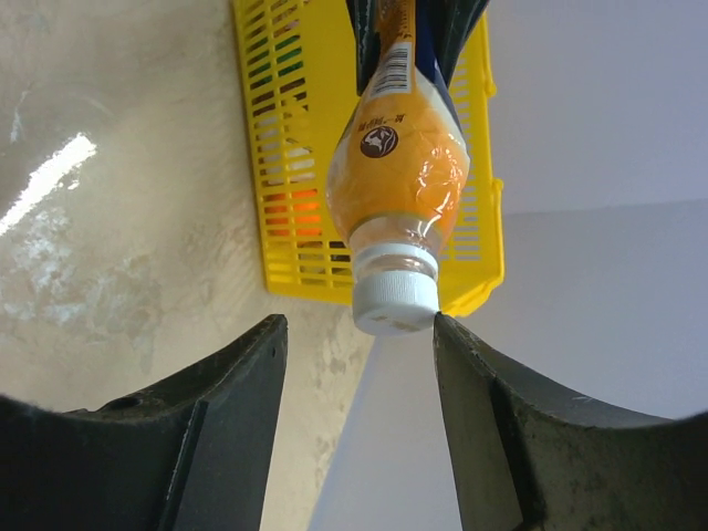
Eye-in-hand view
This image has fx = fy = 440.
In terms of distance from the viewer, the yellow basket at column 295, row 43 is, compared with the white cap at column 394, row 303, farther.
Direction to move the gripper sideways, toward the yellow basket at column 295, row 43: left.
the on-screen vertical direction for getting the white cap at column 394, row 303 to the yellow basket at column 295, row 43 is up
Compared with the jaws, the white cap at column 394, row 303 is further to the right in the image.
